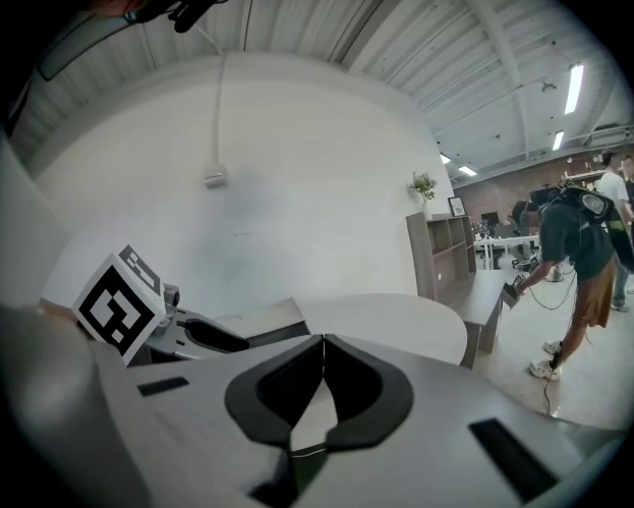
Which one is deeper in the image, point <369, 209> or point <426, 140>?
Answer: point <426, 140>
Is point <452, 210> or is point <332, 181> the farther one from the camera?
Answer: point <452, 210>
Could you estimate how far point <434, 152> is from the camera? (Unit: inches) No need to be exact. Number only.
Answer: 47
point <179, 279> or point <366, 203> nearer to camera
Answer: point <179, 279>
